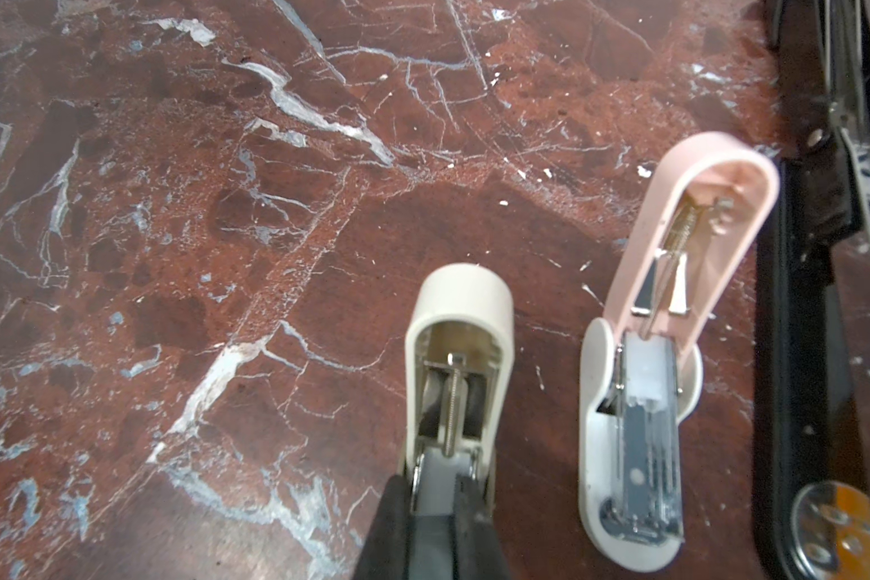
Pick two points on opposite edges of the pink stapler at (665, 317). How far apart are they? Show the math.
True size ≈ 11.0 cm
Edge pixels: (602, 552), (716, 132)
Apparent size = √((716 − 602)² + (552 − 132)²) = 435 px
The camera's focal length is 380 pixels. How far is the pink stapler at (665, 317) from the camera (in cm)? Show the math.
Distance from the camera = focal length × true size / apparent size = 380 × 11.0 / 435 = 9.6 cm
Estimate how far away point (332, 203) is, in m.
0.174
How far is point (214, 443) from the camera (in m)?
0.135
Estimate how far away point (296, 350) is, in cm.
14.7
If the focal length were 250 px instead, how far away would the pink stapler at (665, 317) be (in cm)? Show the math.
Distance from the camera = focal length × true size / apparent size = 250 × 11.0 / 435 = 6.3 cm
